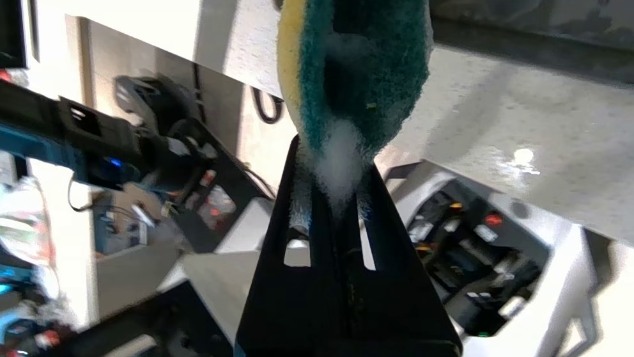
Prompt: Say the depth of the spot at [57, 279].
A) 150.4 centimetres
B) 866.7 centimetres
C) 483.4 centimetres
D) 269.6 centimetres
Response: A

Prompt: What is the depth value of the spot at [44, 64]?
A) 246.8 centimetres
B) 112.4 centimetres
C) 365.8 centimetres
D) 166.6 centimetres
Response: B

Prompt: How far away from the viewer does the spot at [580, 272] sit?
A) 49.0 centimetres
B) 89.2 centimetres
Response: B

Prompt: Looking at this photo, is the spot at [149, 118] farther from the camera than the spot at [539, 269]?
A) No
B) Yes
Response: B

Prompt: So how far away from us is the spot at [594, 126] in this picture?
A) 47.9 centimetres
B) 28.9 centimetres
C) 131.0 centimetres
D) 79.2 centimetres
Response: B

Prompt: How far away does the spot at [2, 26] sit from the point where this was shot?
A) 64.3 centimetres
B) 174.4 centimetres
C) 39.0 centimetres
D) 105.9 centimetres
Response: D

